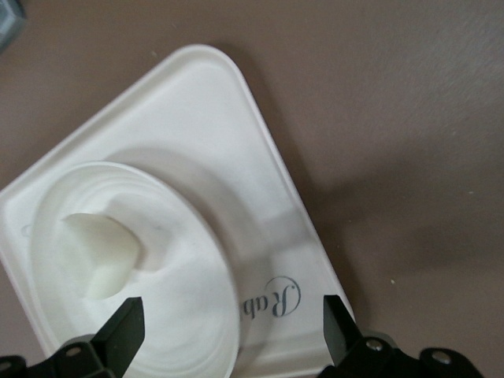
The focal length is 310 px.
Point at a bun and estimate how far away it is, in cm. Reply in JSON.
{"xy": [102, 252], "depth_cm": 22.3}
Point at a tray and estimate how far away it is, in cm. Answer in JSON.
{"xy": [197, 102], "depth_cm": 21.2}
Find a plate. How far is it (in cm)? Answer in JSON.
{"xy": [181, 315], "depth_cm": 24.8}
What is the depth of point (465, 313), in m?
0.174
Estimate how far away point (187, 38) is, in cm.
20.9
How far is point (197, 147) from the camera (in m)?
0.218
